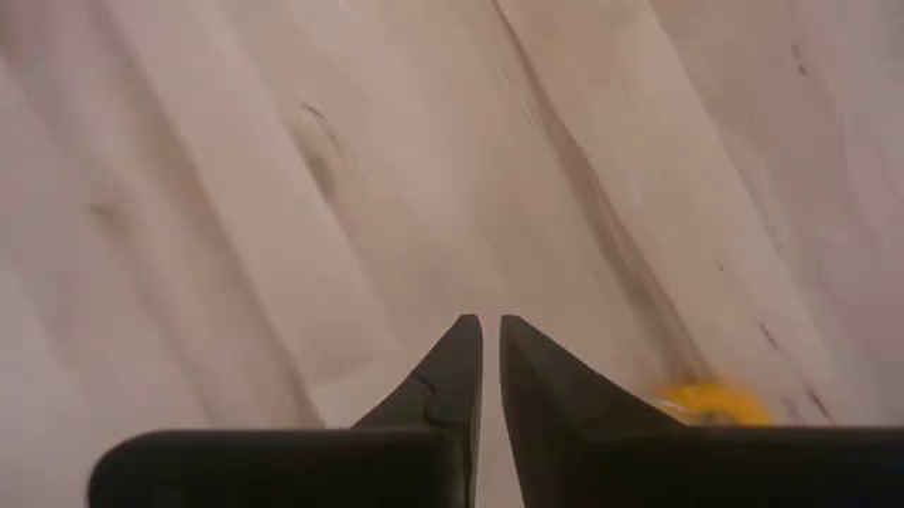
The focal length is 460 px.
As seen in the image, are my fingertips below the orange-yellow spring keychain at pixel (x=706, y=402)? No
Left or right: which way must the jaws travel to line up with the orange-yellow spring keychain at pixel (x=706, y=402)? right
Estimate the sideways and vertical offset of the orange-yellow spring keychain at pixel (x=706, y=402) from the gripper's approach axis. 85 mm right, then 53 mm down
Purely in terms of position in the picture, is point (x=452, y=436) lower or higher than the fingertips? Lower
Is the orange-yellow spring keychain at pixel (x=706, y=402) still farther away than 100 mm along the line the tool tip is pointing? No
